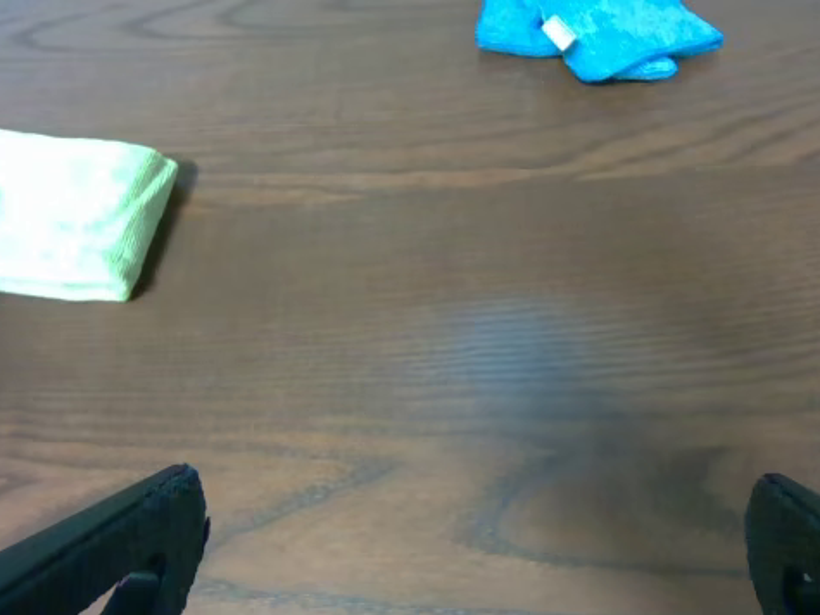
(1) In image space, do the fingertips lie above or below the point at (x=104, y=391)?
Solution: In the 2D image, the fingertips are below the point at (x=104, y=391).
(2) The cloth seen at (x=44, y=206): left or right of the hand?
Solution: Going by the photo, left.
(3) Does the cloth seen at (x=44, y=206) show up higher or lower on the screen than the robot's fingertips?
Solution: The cloth seen at (x=44, y=206) is higher in the image.
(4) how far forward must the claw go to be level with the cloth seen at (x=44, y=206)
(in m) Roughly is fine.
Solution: Approx. 0.27 metres.
